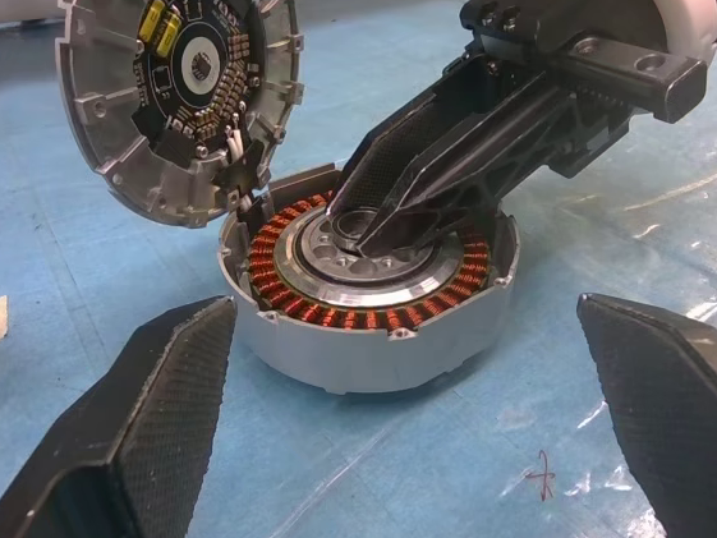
Which sits closer to the camera, the surface at (110, 46) or the lid located at (178, 79), in this frame? The surface at (110, 46)
Has the surface at (534, 454) got more than 0.08 m of space between it and the camera? Yes
Work out how far the surface at (633, 461) is from the camera's viewpoint. 0.088 m
